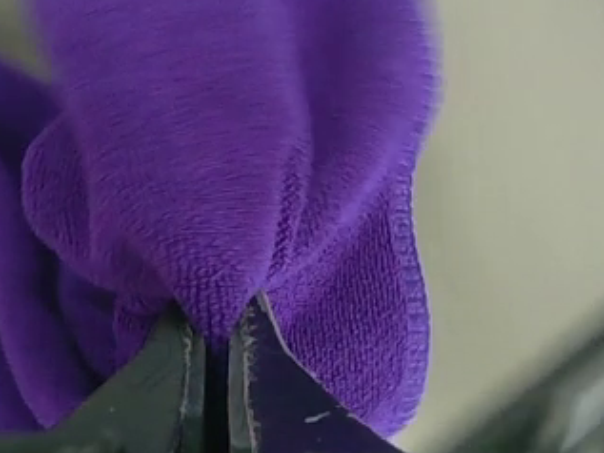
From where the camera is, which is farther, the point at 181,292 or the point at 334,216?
the point at 334,216

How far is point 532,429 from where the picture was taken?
376 mm

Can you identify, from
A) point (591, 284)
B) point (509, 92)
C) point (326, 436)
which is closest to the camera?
point (326, 436)

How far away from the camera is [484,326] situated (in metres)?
0.361

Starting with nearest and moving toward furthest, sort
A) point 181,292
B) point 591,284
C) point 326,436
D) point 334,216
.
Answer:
point 326,436
point 181,292
point 334,216
point 591,284

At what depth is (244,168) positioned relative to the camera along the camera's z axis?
0.132 metres

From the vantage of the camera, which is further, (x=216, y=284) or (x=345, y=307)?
(x=345, y=307)

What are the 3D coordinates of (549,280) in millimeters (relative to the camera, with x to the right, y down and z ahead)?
(119, 26, 378)

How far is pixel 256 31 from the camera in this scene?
5.95 inches

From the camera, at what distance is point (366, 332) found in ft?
0.522

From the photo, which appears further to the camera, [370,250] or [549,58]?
[549,58]

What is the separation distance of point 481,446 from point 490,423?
0.039ft

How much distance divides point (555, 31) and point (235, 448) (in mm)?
331

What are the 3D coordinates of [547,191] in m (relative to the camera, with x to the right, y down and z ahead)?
(0.116, -0.017, 0.371)

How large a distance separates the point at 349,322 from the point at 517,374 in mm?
240

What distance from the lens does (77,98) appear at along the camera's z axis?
0.142 meters

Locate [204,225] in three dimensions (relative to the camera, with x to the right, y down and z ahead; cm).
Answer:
(-1.6, 0.0, 12.3)

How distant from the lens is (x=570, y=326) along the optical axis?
38.7 centimetres

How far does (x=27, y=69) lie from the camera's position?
0.248m

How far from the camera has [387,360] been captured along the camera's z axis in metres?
0.159

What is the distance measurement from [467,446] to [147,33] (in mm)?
281

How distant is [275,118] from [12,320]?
0.106 m

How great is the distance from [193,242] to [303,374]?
0.103 feet
